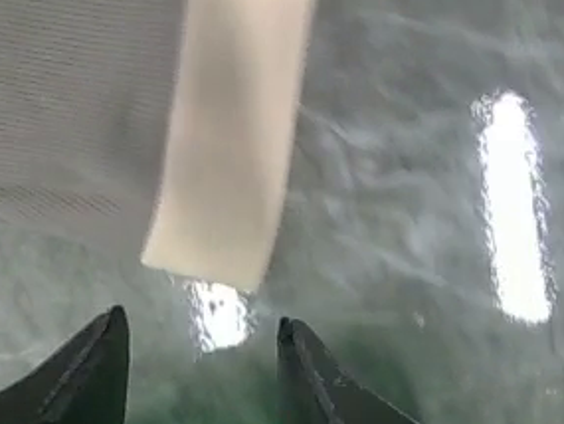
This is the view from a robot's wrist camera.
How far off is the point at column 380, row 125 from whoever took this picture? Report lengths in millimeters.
Approx. 224 millimetres.

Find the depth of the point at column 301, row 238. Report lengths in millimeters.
Approx. 231 millimetres.

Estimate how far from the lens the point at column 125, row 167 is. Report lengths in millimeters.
Approx. 229 millimetres.

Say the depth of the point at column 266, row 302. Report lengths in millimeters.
Approx. 236 millimetres.

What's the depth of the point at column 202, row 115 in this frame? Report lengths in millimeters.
Approx. 225 millimetres.

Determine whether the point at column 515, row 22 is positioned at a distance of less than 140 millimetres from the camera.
No.

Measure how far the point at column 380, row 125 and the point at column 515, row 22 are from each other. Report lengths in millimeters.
Approx. 45 millimetres.

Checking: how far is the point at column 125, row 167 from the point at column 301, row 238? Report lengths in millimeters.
Approx. 57 millimetres.

